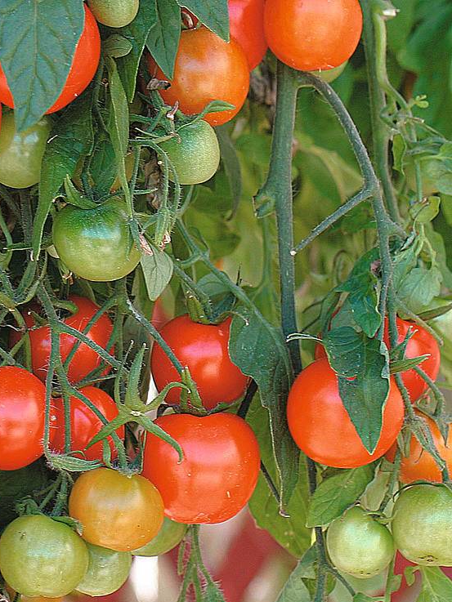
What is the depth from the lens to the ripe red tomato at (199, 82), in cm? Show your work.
Edge pixels: (216, 35), (183, 114)
Physical size across the line of sight ≈ 2.3 cm
Size in pixels = √((216 - 183)² + (114 - 35)²) = 86 px
Focal length ≈ 3190 px
Distance from the camera = focal length × physical size / size in pixels = 3190 × 2.3 / 86 = 85.3 cm
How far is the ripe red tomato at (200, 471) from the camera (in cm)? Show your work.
Edge pixels: (142, 468), (260, 468)
Physical size across the line of sight ≈ 3.2 cm
Size in pixels = 260 - 142 = 118 px
Distance from the camera = focal length × physical size / size in pixels = 3190 × 3.2 / 118 = 86.5 cm
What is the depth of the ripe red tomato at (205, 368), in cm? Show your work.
Edge pixels: (152, 377), (248, 377)
Physical size across the line of sight ≈ 2.7 cm
Size in pixels = 248 - 152 = 96 px
Distance from the camera = focal length × physical size / size in pixels = 3190 × 2.7 / 96 = 89.7 cm
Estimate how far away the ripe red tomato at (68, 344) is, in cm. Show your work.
Edge pixels: (25, 321), (112, 321)
Physical size across the line of sight ≈ 2.4 cm
Size in pixels = 112 - 25 = 87 px
Distance from the camera = focal length × physical size / size in pixels = 3190 × 2.4 / 87 = 88.0 cm
